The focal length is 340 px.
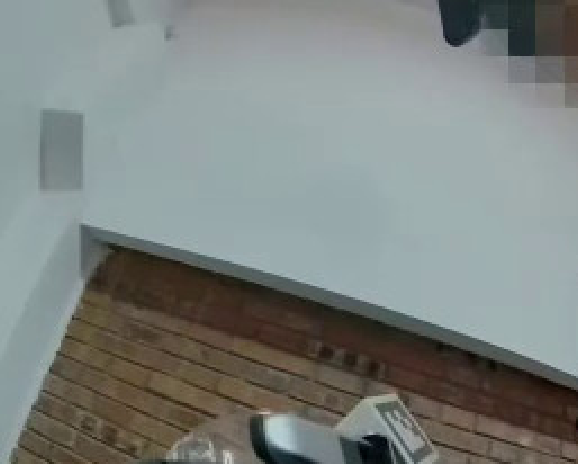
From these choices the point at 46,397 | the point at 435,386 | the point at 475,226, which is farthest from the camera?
the point at 475,226

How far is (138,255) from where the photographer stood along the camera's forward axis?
95.5 cm

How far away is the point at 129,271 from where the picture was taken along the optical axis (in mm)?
923

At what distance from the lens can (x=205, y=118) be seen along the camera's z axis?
1.071 metres

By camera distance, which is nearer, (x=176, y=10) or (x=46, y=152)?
(x=46, y=152)

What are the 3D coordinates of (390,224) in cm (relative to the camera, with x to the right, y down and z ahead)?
(26.8, -2.4, 95.5)

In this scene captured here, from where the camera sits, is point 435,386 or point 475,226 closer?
point 435,386

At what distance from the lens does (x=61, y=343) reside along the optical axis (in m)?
0.766

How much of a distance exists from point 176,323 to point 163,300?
0.080 meters

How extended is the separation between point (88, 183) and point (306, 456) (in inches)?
35.80

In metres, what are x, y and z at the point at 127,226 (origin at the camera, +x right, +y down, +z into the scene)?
(-0.418, -0.027, 0.832)

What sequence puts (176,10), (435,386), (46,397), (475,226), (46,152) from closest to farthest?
(46,397)
(46,152)
(435,386)
(475,226)
(176,10)

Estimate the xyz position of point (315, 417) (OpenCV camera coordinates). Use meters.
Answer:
(0.092, 0.458, 0.805)

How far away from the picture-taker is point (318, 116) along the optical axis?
44.74 inches

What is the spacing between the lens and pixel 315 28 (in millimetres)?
1449

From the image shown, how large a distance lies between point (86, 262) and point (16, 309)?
0.281 metres

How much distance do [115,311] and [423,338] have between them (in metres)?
0.881

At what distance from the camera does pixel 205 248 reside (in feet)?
2.731

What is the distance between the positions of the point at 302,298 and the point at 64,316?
27.13 inches

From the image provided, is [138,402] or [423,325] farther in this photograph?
[423,325]

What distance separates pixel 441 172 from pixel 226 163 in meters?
0.647

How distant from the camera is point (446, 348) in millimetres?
965

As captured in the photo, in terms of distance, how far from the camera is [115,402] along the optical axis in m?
0.717
